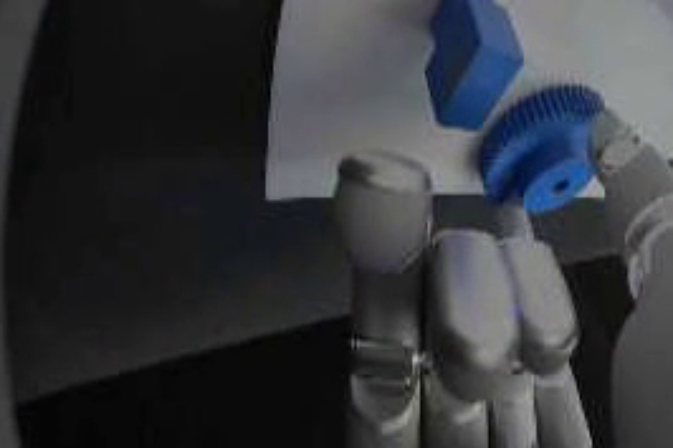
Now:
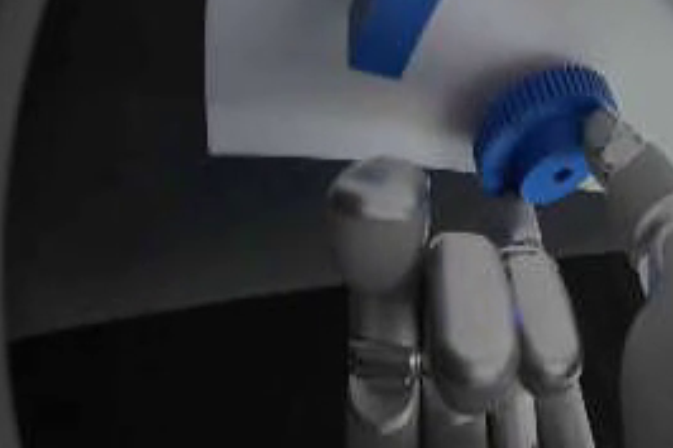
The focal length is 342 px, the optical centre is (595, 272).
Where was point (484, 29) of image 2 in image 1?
[530, 71]
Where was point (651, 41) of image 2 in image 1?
[670, 67]
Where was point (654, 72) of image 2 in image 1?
[671, 92]
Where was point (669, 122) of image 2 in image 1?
out of view
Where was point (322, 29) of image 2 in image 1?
[386, 80]
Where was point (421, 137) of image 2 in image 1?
[466, 168]
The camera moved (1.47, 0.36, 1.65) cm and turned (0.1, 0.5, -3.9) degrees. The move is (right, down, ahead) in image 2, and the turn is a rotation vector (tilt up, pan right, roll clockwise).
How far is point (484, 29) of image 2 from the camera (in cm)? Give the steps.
Match in image 1: (530, 71)
Lens distortion: too large to triangulate
Depth by eye ≈ 9.2 cm
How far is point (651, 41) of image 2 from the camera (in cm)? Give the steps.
Match in image 1: (670, 67)
Lens distortion: too large to triangulate
Depth by eye ≈ 12.6 cm
